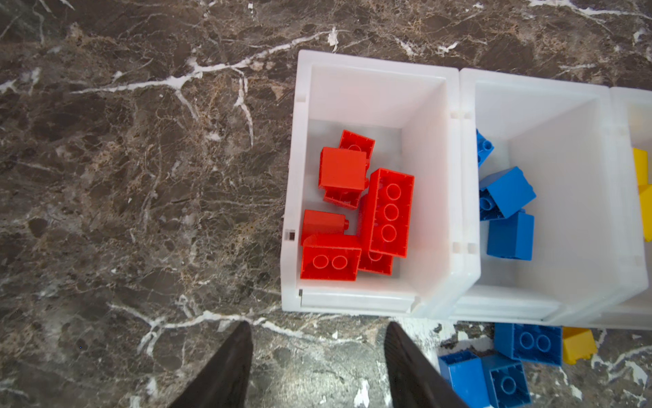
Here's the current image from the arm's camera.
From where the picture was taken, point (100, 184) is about 0.21 m away.
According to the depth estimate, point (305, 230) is 0.21 m from the camera.
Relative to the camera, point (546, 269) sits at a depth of 0.21 m.
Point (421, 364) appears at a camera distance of 0.07 m.
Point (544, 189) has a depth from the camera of 0.22 m.
